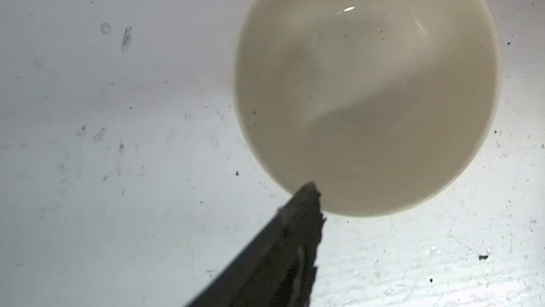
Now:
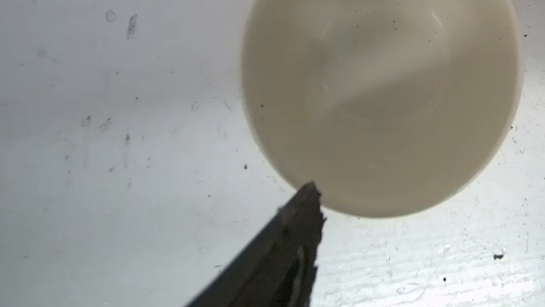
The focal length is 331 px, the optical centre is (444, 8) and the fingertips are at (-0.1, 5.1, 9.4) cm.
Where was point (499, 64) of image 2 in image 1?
[479, 71]
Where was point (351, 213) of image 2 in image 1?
[343, 215]
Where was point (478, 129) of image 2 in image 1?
[459, 132]
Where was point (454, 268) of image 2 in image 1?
[440, 269]
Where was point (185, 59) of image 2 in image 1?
[178, 69]
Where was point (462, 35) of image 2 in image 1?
[445, 43]
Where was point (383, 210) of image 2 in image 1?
[371, 212]
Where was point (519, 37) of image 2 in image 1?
[498, 44]
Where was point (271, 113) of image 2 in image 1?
[263, 120]
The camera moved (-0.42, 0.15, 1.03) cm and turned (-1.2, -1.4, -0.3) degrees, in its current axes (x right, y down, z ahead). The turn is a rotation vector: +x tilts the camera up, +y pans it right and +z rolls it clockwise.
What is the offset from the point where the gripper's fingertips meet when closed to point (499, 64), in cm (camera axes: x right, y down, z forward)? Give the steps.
In image 1: (479, 71)
Lens distortion: small
With the camera's turn undone = (479, 71) rotated by (1.2, 1.4, 0.3) degrees = (487, 64)
Disparity in x = 487 - 499 = -12 px
Pixels from centre = 487 - 444 = 43 px
Depth = (focal length * move right - pixels from centre * move ahead) / disparity = (331 * (-0.42) - 43 * 1.03) / (-12) = (-139.02 - 44.29) / (-12) = -183.31 / (-12) = 15.3 cm
Right of the camera: about 2.5 cm
Down from the camera: about 2.4 cm
Offset = (right, down, depth) - fingertips = (2.5, 2.4, 15.3) - (-0.1, 5.1, 9.4) = (2.6, -2.7, 5.9) cm
Is that point where the fingertips would close? no
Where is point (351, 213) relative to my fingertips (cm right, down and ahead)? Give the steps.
In image 1: (343, 215)
Lens distortion: small
With the camera's turn undone = (343, 215) rotated by (1.2, 1.4, 0.3) degrees = (352, 204)
Disparity in y = 204 - 213 = -9 px, too small to triangulate
Depth by eye: about 11.9 cm
Right of the camera: about -3.3 cm
Down from the camera: about 6.9 cm
Offset = (right, down, depth) - fingertips = (-3.3, 6.9, 11.9) - (-0.1, 5.1, 9.4) = (-3.2, 1.8, 2.5) cm
Is that point where the fingertips would close? no
